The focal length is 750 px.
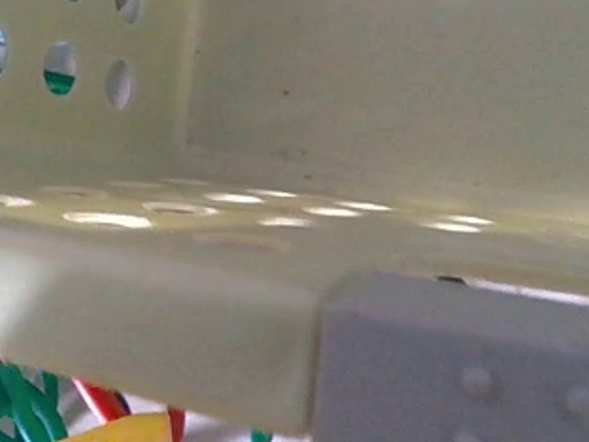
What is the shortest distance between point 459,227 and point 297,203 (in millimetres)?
26

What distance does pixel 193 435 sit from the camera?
14.8 centimetres

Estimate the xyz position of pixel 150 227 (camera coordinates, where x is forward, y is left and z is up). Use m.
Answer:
(0.072, 0.014, -0.001)

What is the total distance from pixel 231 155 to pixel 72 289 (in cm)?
8.6

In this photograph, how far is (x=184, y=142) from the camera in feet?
0.477

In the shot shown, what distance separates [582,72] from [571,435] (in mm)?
88

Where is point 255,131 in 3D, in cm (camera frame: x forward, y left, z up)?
(14.1, 0.7, 1.7)

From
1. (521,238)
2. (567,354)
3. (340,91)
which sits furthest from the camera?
(340,91)

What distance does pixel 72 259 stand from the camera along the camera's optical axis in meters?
0.060

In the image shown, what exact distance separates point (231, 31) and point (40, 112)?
0.047 meters

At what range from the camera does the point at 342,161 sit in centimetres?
13.7

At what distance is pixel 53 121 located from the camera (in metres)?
0.111

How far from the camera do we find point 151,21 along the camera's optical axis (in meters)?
0.131

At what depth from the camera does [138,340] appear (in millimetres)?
57

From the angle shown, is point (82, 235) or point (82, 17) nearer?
point (82, 235)

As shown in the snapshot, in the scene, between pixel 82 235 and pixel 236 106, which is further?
pixel 236 106

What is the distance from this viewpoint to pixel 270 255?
2.42 inches

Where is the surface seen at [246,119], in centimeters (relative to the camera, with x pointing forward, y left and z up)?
(14.2, 0.9, 1.9)

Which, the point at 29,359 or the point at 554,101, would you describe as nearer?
the point at 29,359

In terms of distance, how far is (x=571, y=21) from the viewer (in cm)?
12.2

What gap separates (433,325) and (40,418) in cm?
11.2

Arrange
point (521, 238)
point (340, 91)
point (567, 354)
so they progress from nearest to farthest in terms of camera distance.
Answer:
point (567, 354) → point (521, 238) → point (340, 91)

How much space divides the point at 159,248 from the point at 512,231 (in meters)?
0.076
